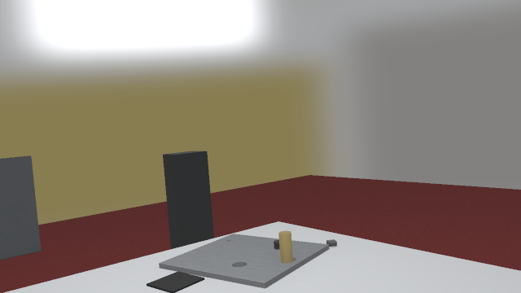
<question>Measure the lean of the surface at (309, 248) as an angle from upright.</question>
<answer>About 90°.</answer>
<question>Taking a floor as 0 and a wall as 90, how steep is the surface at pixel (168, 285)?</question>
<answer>About 1°.</answer>
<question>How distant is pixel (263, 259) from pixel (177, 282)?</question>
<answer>About 0.138 m.</answer>
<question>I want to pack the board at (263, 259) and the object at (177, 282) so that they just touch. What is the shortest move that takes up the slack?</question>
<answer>About 0.005 m.</answer>
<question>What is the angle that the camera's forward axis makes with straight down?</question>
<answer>About 87°.</answer>
